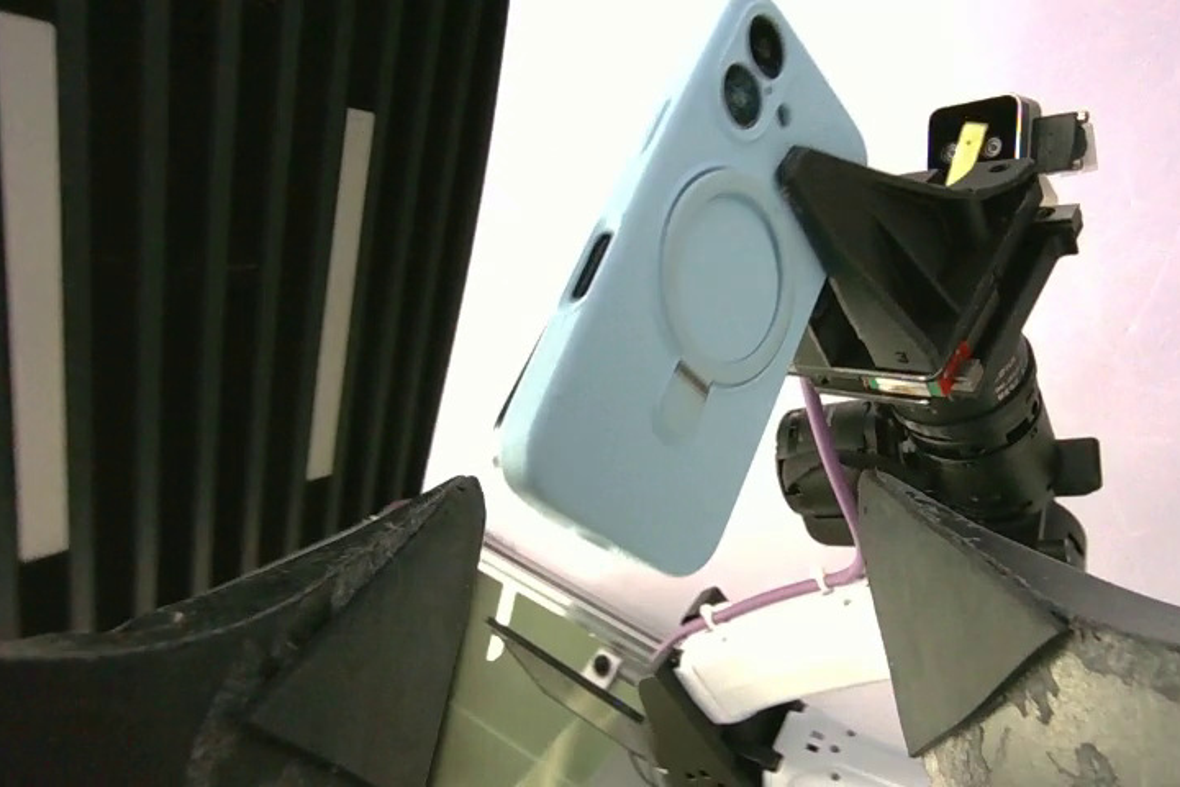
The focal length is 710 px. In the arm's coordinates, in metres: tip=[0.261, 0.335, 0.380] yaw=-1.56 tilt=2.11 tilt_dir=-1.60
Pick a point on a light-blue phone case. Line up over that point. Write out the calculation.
Light-blue phone case: pixel (694, 313)
Going straight down, the gripper lands at: (668, 488)
Error right in the image ≈ 0.046 m
Error up in the image ≈ -0.004 m
Image right, in the arm's axes = (cos(yaw), sin(yaw)) = (cos(-1.56), sin(-1.56)) = (0.011, -1.000)
Image up, in the arm's axes = (-sin(yaw), cos(yaw)) = (1.000, 0.011)
Move = error right × image right + error up × image up = 0.046 × (0.011, -1.000) + (-0.004) × (1.000, 0.011) = (-0.003, -0.046) m
Goal = tip + move = (0.261, 0.335) + (-0.003, -0.046) = (0.258, 0.289) m
Distance to move = √((-0.003)² + (-0.046)²) = 0.046 m
Already lined up (within 0.02 m)? 0.046 ≥ 0.02, so no
